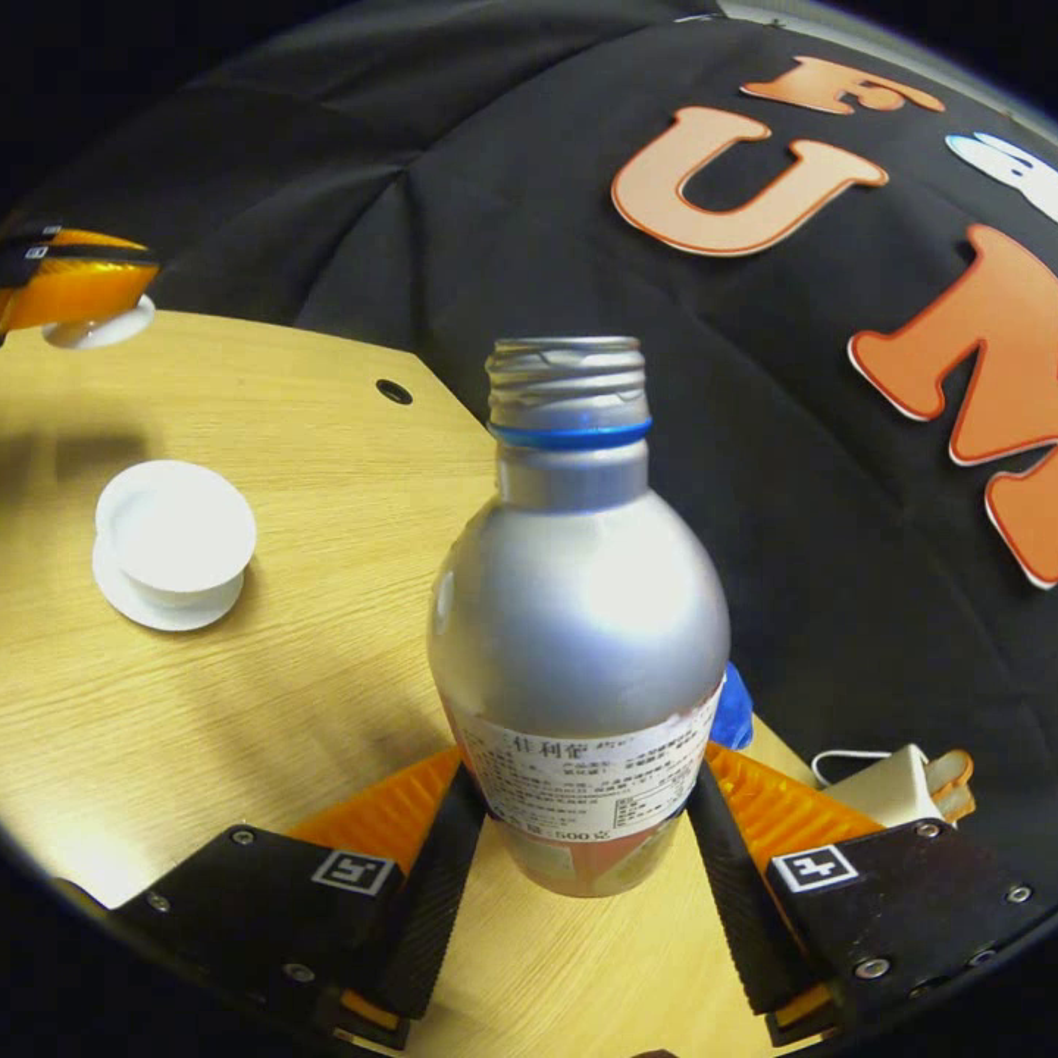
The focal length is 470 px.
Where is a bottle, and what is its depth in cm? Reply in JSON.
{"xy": [578, 597], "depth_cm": 7.5}
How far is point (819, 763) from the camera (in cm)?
46.9
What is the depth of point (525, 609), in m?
0.075
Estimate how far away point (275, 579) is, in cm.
25.7
